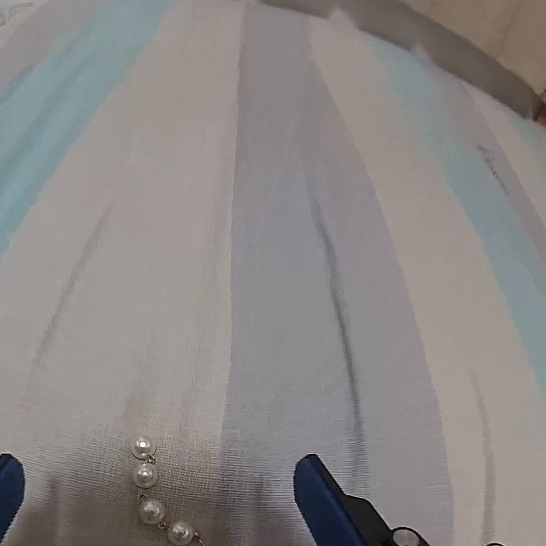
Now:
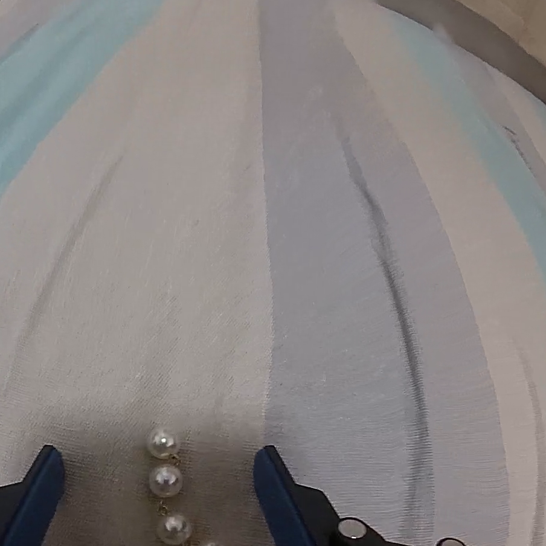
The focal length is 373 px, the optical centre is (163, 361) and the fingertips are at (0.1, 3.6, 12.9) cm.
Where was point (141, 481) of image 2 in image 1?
[127, 475]
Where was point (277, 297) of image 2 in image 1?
[237, 330]
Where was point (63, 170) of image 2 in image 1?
[65, 214]
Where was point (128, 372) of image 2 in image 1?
[118, 390]
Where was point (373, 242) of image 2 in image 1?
[326, 277]
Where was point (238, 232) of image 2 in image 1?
[209, 273]
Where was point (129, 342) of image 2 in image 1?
[118, 368]
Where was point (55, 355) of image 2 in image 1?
[61, 378]
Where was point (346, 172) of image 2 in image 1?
[308, 211]
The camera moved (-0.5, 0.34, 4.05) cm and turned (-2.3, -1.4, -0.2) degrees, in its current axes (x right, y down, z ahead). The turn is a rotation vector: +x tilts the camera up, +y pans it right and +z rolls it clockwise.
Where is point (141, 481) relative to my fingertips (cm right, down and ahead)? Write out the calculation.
In image 1: (127, 475)
Lens distortion: small
With the camera's turn undone = (127, 475) rotated by (2.3, 1.4, 0.2) degrees = (136, 458)
Shift in y = 458 - 481 = -23 px
Pixels from centre = 458 - 361 = 97 px
Depth = (focal length × move down - pixels from centre × move ahead) / shift = (373 × 0.34 - 97 × 4.05) / (-23) = (126.82 - 392.85) / (-23) = -266.03 / (-23) = 11.6 cm
Right of the camera ≈ -0.7 cm
Down from the camera ≈ 3.9 cm
From the fingertips = (right, down, depth) - fingertips = (-0.7, 3.9, 11.6) - (0.1, 3.6, 12.9) = (-0.8, 0.3, -1.3) cm
Would closing now pinch that exact spot? yes
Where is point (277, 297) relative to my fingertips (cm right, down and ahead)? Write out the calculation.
In image 1: (237, 330)
Lens distortion: too large to triangulate
Depth by eye ≈ 15.5 cm
Right of the camera ≈ 5.0 cm
Down from the camera ≈ -2.8 cm
From the fingertips = (right, down, depth) - fingertips = (5.0, -2.8, 15.5) - (0.1, 3.6, 12.9) = (4.9, -6.4, 2.6) cm
Would closing now pinch that exact spot? no
